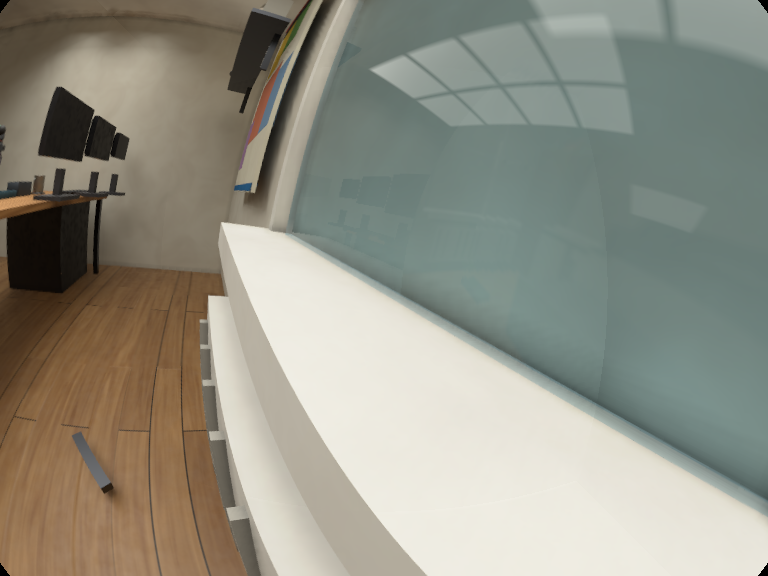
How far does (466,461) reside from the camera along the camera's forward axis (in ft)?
0.338

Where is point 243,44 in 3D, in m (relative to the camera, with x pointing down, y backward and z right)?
(-1.502, -1.144, -0.866)

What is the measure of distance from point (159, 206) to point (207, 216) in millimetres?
553

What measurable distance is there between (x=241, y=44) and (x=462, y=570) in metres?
2.127

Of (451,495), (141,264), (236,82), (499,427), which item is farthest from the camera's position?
(141,264)

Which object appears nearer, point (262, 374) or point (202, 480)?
point (262, 374)

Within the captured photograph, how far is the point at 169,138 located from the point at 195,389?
2.498 metres

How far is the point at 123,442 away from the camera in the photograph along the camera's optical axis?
0.607 meters

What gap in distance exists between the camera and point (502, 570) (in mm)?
51

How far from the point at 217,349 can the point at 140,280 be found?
2485mm

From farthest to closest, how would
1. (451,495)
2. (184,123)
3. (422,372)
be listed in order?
1. (184,123)
2. (422,372)
3. (451,495)

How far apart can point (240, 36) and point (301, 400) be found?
360.3cm

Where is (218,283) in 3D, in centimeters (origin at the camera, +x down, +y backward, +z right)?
(-4.4, -247.5, -162.6)

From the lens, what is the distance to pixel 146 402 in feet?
2.763

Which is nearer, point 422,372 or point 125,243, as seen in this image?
point 422,372

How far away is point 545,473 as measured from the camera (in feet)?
0.318

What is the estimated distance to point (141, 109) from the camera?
5.493 feet

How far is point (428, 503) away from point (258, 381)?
0.156 metres

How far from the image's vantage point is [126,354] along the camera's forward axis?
1.040 meters

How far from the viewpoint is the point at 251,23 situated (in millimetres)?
929

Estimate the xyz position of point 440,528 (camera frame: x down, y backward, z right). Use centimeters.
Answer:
(7.8, -6.8, 1.8)

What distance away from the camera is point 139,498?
46.0 cm

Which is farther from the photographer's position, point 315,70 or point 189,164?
point 189,164
